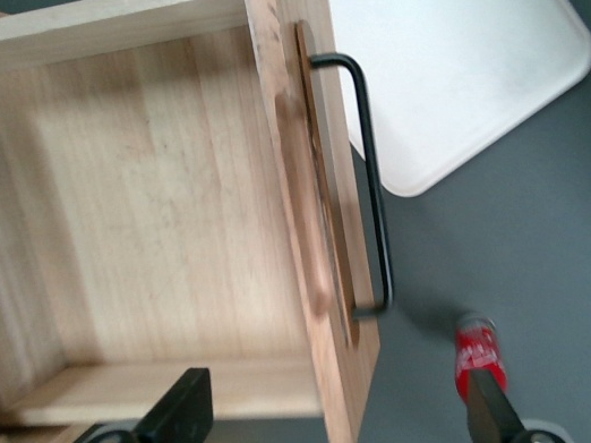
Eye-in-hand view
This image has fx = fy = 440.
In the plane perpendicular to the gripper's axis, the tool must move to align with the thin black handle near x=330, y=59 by 0 in to the left and 5 in up.
